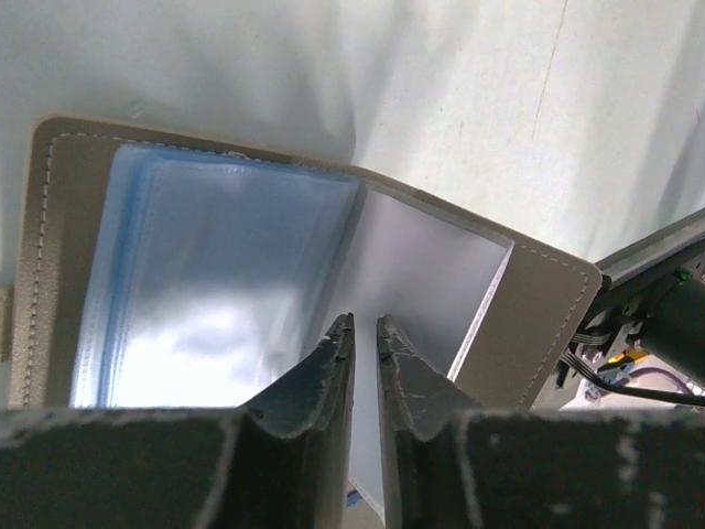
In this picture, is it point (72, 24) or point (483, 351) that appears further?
point (483, 351)

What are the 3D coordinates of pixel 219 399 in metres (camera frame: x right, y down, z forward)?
(-0.039, 0.040, 0.141)

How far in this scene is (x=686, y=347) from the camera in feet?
1.005

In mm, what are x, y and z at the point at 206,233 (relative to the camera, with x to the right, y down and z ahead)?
(-33, -7, 110)

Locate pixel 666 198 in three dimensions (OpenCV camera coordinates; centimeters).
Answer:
(20.1, -4.2, 29.3)

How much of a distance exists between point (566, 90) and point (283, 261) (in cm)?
13.7

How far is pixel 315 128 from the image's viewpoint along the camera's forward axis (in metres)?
0.133

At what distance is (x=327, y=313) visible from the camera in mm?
150

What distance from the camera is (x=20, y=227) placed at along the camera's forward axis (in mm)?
104

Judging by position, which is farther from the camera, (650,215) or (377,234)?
(650,215)

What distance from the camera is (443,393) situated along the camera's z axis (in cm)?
8.4

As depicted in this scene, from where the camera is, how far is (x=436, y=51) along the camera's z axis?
0.466 feet

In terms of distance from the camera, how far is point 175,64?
0.348ft

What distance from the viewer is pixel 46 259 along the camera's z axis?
0.348 feet

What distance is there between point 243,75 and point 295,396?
7.7 cm

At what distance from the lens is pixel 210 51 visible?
0.109 m

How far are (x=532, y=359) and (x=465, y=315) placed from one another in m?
0.022

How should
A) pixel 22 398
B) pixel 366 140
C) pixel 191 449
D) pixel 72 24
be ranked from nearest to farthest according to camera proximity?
pixel 191 449
pixel 72 24
pixel 22 398
pixel 366 140

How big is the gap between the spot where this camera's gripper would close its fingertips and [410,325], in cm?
1.5

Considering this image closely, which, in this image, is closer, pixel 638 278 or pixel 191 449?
pixel 191 449

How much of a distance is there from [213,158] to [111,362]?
0.054 metres

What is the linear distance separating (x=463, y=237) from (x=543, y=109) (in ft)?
0.278

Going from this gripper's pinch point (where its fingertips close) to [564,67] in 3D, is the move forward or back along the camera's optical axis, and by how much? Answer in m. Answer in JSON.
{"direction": "forward", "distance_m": 0.029}

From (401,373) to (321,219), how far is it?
0.176ft

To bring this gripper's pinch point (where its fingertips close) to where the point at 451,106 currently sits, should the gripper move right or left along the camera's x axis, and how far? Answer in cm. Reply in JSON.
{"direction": "right", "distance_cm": 2.9}

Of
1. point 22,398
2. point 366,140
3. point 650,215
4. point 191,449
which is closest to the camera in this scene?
point 191,449

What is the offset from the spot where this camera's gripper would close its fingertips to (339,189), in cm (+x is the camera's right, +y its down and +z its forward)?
(-0.7, -4.0, -1.5)
